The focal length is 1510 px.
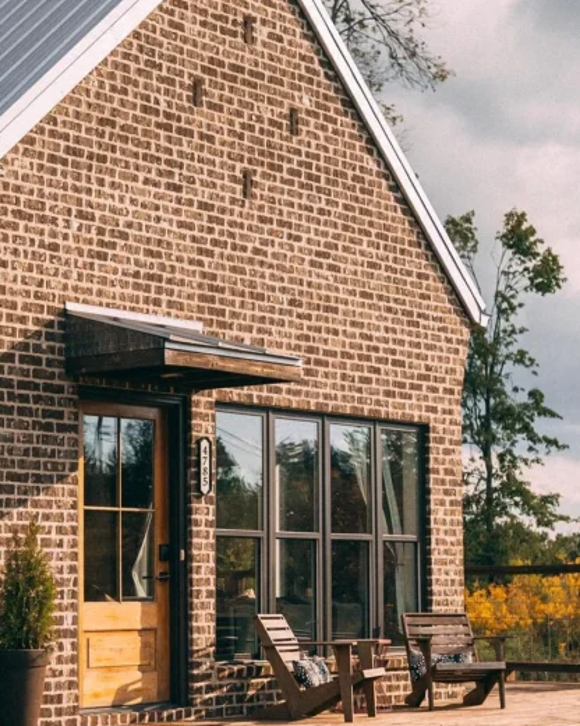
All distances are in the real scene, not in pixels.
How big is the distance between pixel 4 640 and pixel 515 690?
691 cm

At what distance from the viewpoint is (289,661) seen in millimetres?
11431

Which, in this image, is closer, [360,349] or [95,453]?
[95,453]

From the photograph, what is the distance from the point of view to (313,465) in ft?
42.5

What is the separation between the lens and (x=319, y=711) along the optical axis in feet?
38.2

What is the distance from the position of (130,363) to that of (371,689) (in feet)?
11.1

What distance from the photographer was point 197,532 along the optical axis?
11664 mm

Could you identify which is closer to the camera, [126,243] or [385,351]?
[126,243]

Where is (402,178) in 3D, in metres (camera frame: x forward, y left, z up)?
(14.16, -1.03, 1.71)

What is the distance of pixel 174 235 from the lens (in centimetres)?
1199

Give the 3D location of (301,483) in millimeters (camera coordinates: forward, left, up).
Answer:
(12822, -100, -1022)

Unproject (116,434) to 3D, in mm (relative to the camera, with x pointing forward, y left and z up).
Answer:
(11294, 1301, -538)

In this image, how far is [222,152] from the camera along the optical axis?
493 inches

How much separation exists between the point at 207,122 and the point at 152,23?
0.91 m

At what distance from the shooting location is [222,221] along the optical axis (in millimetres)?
12416

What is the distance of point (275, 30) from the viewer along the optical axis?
13207 mm

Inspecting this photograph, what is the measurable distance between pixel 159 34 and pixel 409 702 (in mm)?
5935

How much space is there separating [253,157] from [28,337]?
121 inches

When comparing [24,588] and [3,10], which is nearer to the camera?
[24,588]

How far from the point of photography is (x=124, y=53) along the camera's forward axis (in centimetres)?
1178

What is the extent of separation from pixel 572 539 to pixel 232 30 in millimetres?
29338
